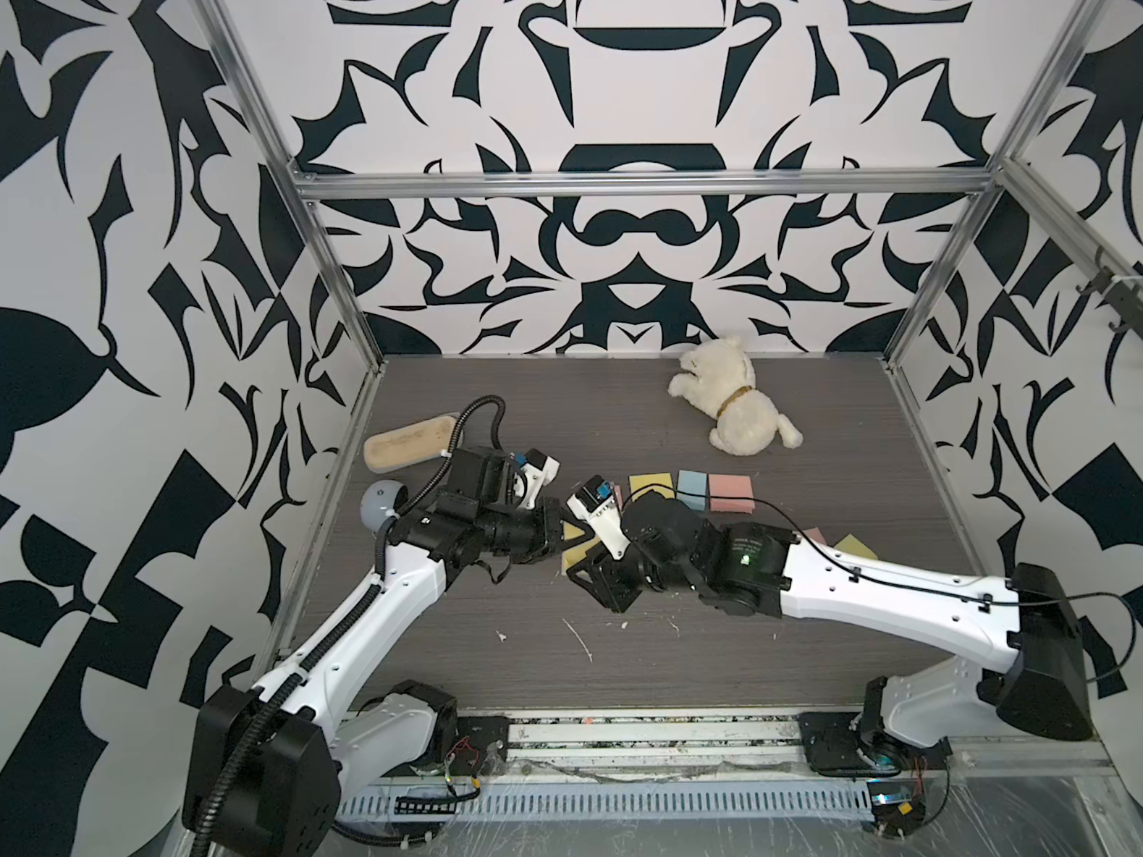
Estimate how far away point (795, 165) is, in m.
0.937
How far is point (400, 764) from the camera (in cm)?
58.9
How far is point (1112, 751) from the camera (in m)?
0.751
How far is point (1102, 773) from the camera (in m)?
0.736
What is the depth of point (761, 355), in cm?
126.6
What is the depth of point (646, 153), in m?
0.917
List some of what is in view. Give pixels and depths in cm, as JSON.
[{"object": "white plush dog toy", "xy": [718, 378], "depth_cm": 105.4}]
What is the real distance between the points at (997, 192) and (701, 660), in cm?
92.4
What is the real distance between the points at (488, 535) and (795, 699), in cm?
51.1
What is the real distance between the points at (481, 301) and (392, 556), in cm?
70.4
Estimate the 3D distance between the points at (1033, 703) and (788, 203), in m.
0.836
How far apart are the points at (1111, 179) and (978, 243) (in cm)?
26.7
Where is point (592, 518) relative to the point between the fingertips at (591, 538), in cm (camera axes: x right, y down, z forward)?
0.6, -5.4, -13.3
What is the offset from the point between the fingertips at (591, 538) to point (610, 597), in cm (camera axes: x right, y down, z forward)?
2.7, 2.9, -15.5
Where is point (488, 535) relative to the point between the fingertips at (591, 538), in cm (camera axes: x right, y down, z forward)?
-12.0, -2.8, -10.6
